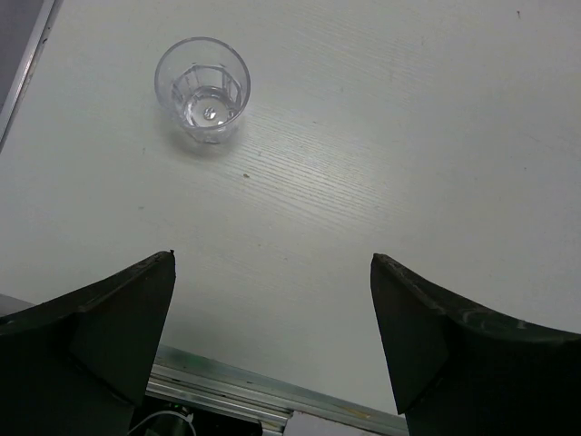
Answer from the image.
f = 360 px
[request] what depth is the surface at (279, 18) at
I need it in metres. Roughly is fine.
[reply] It's about 0.41 m away.
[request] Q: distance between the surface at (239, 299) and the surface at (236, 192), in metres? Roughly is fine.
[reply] roughly 0.12 m
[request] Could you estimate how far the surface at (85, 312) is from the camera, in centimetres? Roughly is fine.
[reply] It's 8 cm away.
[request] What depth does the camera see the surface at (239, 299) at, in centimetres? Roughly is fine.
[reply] The camera is 40 cm from the surface at (239, 299).
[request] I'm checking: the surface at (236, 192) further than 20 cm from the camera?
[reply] yes
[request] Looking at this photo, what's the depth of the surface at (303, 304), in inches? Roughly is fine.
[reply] Its depth is about 16 in.
